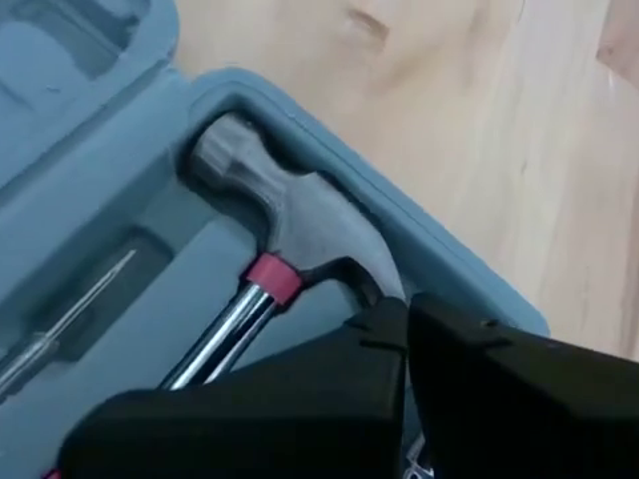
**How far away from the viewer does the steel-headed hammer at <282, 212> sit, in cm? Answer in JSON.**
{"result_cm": 12.2}

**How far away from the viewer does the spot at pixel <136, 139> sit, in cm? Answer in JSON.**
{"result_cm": 11.3}

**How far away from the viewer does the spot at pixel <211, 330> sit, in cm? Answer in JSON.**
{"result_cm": 11.7}

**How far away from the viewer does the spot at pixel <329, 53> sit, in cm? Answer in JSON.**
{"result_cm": 14.8}

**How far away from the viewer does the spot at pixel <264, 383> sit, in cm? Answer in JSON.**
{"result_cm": 4.9}

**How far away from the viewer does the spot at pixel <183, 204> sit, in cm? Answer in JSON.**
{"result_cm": 12.7}

